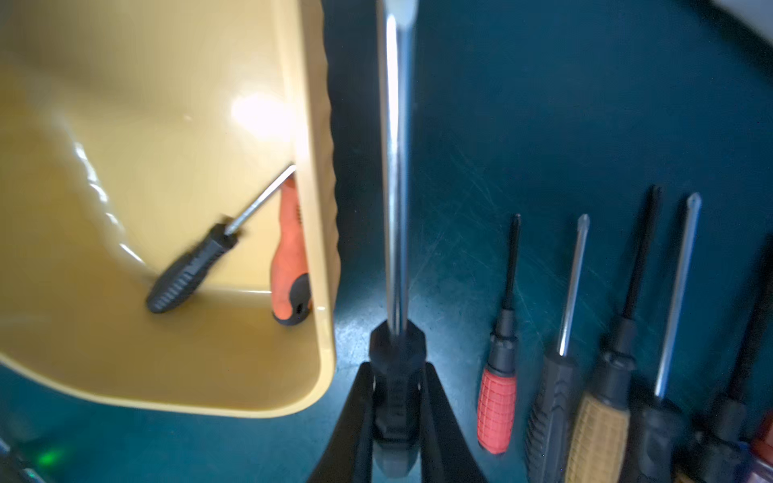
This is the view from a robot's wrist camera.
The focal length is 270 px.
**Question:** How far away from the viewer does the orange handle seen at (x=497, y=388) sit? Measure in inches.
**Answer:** Depth: 5.8 inches.

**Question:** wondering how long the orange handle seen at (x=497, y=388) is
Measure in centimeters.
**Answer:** 4.2 centimeters, roughly.

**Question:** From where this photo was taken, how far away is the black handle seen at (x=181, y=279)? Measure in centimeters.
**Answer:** It's roughly 16.0 centimeters from the lens.

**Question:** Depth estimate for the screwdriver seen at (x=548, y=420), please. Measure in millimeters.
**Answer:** Approximately 147 millimeters.

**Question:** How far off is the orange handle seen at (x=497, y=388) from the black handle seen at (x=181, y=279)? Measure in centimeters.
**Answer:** I'd say 19.0 centimeters.

